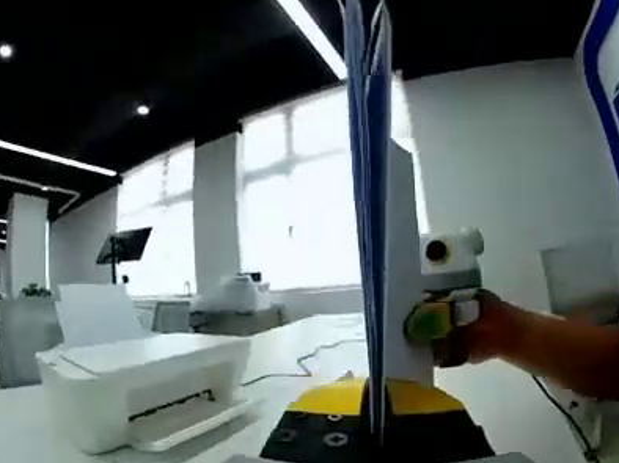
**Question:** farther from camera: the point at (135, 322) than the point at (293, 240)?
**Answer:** nope

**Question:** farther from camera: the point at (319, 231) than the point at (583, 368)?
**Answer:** yep

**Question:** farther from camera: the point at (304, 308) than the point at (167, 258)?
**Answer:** nope

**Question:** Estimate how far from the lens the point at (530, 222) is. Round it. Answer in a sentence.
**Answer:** The point at (530, 222) appears at a camera distance of 2.1 metres.

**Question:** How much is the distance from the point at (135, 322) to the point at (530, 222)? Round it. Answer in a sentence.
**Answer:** In the real scene, the point at (135, 322) and the point at (530, 222) are separated by 2.5 metres, point to point.

